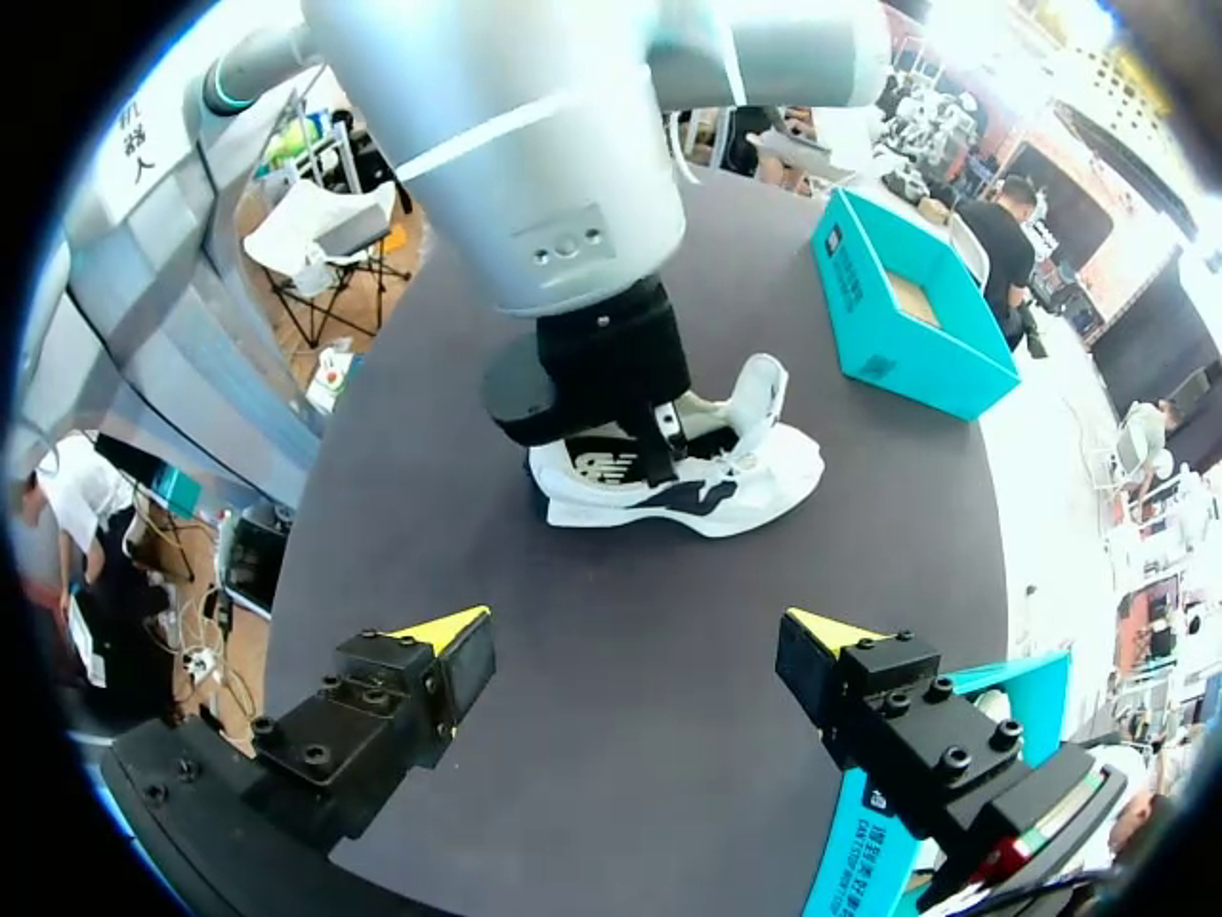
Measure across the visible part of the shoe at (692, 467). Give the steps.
Real size ≈ 24.5 cm
Opposite edges: (555, 525), (789, 427)
Size in the image = sqrt((789 - 555)^2 + (525 - 427)^2) = 254 px
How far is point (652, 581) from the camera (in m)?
0.367
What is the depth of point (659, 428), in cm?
22.3
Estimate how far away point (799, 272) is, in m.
0.598
